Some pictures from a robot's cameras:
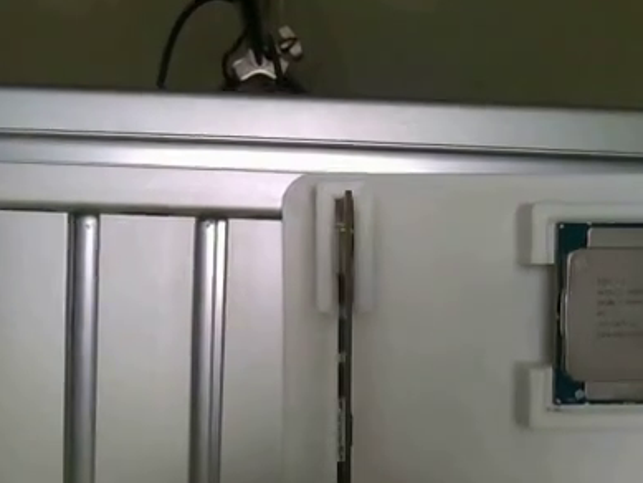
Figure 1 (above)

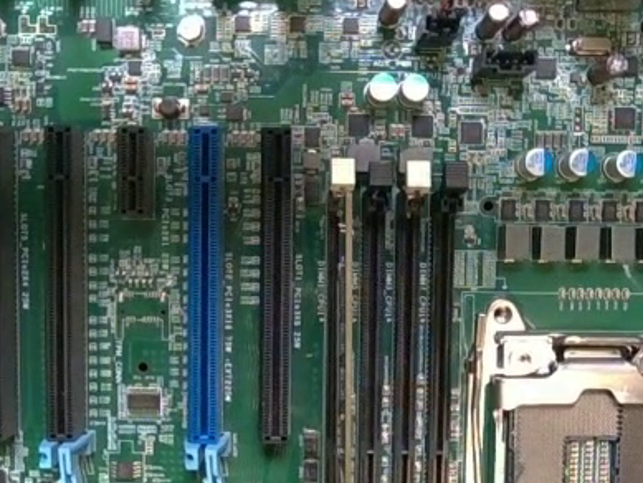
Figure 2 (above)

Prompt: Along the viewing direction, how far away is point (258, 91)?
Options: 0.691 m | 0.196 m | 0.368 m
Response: 0.196 m

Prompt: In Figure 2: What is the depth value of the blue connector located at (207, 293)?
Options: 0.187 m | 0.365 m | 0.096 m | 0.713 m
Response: 0.187 m

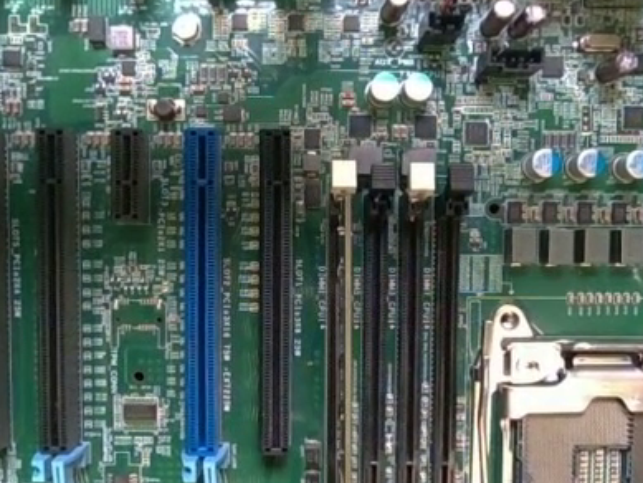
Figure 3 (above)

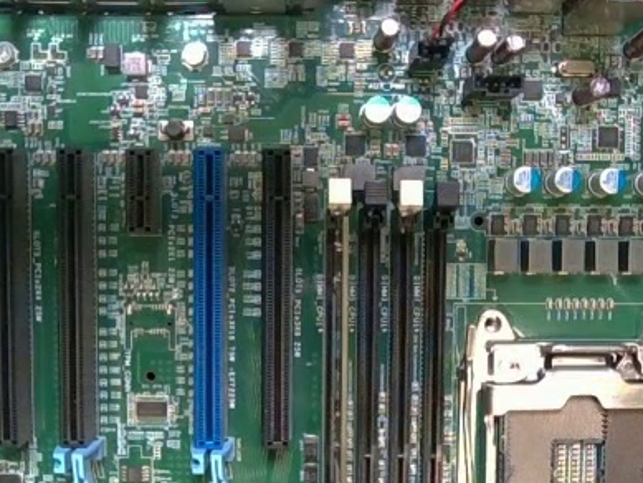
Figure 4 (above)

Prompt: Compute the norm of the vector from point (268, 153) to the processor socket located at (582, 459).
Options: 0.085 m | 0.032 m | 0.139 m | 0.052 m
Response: 0.139 m

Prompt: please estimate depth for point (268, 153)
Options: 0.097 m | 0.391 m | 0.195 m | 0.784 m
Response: 0.195 m

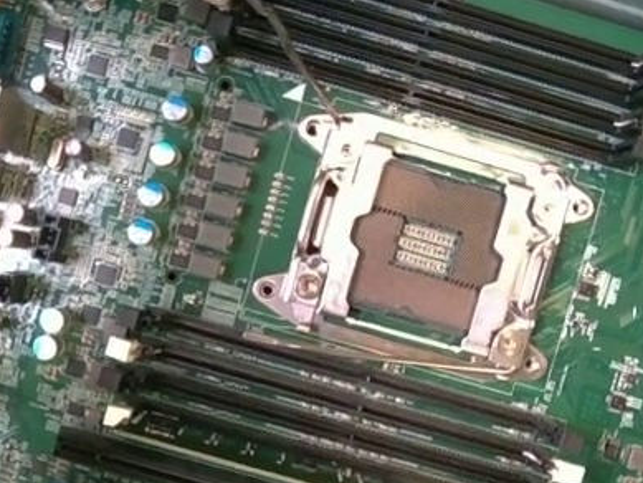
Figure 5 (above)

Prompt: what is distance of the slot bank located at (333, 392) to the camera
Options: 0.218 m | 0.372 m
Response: 0.218 m

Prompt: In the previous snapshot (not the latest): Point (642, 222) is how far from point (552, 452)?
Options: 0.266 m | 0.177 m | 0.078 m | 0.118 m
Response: 0.078 m

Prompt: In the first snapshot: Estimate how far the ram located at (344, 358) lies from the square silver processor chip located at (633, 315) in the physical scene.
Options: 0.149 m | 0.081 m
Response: 0.081 m

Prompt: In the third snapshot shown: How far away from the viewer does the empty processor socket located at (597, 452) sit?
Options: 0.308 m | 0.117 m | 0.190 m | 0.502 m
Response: 0.190 m

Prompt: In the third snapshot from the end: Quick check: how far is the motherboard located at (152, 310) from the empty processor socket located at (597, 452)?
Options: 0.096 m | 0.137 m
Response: 0.137 m

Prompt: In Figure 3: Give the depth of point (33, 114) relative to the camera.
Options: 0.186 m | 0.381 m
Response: 0.186 m

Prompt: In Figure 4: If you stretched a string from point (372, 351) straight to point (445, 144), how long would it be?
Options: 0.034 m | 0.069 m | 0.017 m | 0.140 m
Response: 0.069 m

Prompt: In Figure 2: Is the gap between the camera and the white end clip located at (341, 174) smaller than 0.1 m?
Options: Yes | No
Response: No

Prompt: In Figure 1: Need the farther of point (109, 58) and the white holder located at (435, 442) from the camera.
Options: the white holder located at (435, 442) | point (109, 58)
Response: point (109, 58)

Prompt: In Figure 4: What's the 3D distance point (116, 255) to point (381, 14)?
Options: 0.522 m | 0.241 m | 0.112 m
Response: 0.112 m

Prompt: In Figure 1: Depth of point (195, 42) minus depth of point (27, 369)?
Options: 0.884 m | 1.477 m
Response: 0.884 m

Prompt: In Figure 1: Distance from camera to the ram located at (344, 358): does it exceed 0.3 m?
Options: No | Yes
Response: No

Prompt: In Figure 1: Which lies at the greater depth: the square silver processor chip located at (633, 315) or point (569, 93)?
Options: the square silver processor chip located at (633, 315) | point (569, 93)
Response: point (569, 93)

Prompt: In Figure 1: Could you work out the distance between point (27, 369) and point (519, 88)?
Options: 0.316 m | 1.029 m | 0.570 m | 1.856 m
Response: 1.029 m

